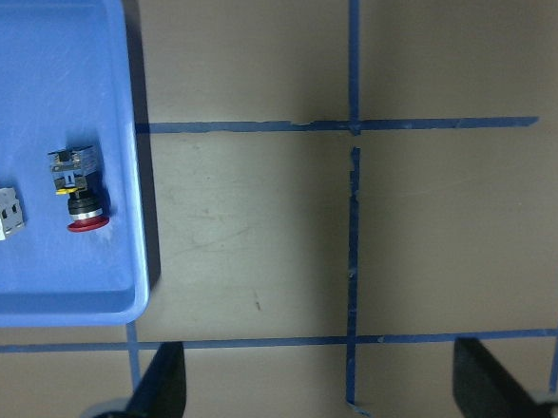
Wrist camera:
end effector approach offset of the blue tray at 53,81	27 cm
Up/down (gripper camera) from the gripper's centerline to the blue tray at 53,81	Up
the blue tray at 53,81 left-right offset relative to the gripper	23 cm to the left
